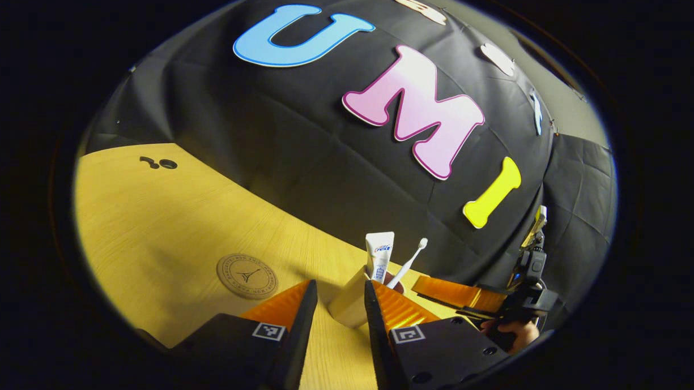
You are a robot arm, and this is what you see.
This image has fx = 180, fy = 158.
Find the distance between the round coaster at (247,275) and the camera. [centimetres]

20.1 centimeters

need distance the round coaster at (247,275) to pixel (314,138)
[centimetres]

33.7 centimeters

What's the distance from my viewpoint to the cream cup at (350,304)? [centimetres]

20.3 centimeters

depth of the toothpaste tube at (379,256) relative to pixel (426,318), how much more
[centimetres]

15.3 centimeters

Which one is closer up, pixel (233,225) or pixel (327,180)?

pixel (233,225)

